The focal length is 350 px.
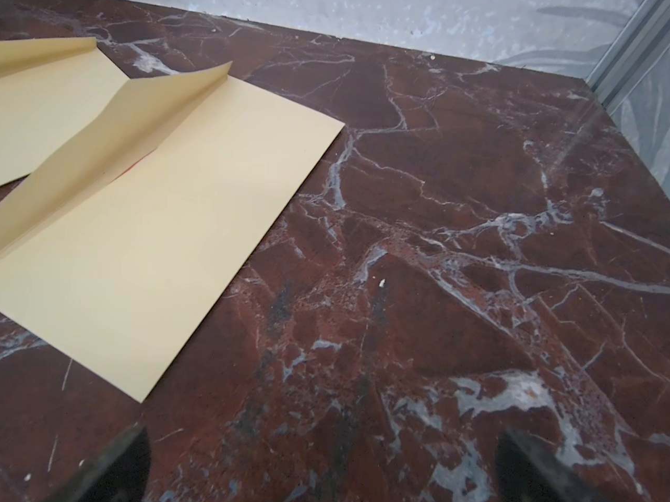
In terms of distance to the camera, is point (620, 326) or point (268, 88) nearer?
point (620, 326)

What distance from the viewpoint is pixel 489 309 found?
208 mm

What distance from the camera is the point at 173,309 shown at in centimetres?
17.3

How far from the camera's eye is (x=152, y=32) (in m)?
0.31

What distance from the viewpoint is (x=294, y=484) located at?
5.65 inches

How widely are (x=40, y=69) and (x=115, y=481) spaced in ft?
1.01

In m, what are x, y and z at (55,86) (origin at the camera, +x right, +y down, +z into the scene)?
(-0.208, -0.114, 0.249)

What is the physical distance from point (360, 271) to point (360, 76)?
0.668ft

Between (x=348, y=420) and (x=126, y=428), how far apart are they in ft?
0.31

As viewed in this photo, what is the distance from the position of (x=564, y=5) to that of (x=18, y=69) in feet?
1.68

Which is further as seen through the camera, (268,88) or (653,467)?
(268,88)

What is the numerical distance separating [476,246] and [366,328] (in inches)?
3.83

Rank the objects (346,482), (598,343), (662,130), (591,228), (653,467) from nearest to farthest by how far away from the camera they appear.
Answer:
1. (346,482)
2. (653,467)
3. (598,343)
4. (591,228)
5. (662,130)

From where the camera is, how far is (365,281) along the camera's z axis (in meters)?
0.20

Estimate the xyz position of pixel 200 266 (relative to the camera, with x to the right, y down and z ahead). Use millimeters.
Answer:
(-74, 8, 188)

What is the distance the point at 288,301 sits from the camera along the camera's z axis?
0.619 ft

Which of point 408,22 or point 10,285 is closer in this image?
point 10,285

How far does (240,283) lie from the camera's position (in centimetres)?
18.9

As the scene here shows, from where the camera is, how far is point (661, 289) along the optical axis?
0.791ft

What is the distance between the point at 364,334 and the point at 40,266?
170 mm

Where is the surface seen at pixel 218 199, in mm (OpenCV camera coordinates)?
(-73, -30, 217)

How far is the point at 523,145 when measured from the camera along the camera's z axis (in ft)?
1.01

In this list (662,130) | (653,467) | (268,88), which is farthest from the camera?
(662,130)
